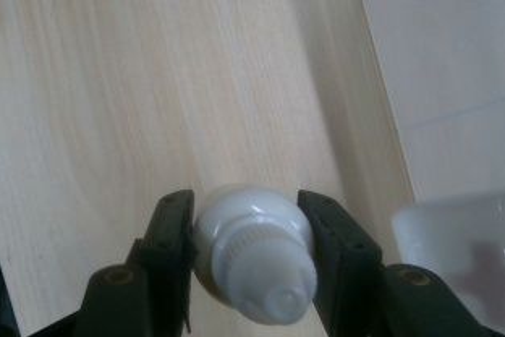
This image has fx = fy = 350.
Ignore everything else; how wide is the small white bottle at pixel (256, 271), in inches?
1.1
